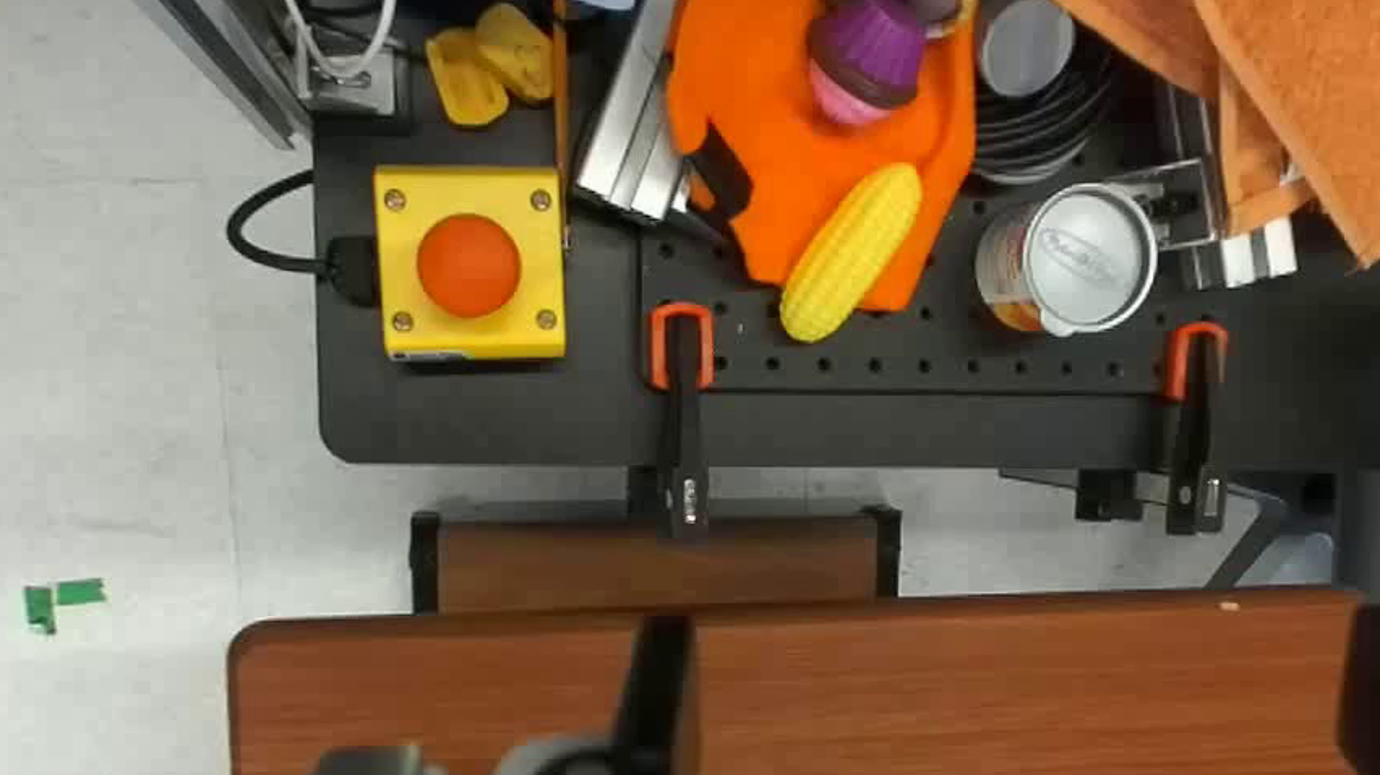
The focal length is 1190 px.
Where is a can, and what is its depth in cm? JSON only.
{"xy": [1074, 255], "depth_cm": 53.9}
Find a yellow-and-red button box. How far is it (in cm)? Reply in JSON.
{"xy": [474, 266], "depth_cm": 48.6}
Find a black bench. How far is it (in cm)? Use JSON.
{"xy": [907, 422], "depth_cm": 59.8}
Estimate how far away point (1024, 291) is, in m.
0.537
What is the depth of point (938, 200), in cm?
54.2
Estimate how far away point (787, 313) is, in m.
0.540
